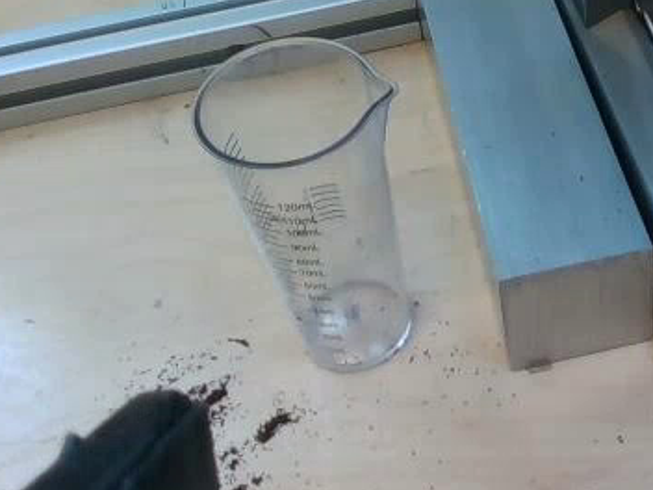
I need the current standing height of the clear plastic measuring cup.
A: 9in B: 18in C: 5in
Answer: C
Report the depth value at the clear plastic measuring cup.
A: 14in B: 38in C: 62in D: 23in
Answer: A
